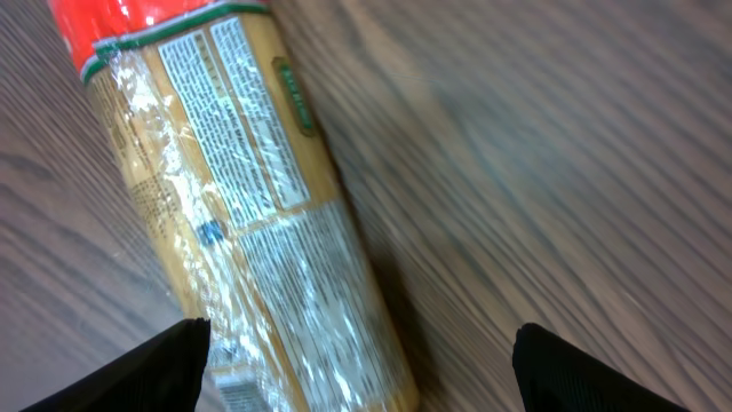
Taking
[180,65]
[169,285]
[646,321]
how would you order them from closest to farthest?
[180,65]
[646,321]
[169,285]

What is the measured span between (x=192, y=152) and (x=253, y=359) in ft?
0.270

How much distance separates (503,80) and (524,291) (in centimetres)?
9.3

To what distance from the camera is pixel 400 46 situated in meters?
0.161

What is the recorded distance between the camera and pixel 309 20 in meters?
0.165

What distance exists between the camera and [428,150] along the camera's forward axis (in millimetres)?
164

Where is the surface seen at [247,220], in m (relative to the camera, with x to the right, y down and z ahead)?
(-0.043, 0.006, 0.140)

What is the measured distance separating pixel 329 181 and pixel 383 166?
28 mm

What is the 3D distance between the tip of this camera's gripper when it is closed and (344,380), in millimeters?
58

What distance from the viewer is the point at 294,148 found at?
143mm

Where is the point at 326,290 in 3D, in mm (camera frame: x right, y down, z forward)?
(-14, 33, 143)

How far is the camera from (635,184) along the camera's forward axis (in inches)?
6.11

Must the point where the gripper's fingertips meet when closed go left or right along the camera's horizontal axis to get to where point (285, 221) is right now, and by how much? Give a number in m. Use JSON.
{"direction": "left", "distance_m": 0.029}

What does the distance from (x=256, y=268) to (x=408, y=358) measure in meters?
0.086

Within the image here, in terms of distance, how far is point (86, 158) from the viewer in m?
0.184

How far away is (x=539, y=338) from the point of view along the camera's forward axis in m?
0.083

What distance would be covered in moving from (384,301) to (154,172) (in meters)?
0.112

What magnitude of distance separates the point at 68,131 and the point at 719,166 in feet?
0.975

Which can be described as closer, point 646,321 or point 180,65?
point 180,65

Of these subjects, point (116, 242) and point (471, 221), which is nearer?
point (471, 221)

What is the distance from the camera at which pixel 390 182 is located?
0.550 ft

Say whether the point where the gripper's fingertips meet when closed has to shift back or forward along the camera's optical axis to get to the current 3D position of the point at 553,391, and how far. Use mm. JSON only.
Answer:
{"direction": "back", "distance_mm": 18}

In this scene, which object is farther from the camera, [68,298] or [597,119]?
[68,298]

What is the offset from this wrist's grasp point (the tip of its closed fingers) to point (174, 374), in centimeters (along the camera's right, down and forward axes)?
(-4.1, 0.2, -1.4)

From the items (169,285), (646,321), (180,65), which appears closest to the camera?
(180,65)

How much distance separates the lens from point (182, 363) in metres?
0.084

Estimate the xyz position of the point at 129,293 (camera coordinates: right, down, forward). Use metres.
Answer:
(-0.120, 0.046, 0.189)
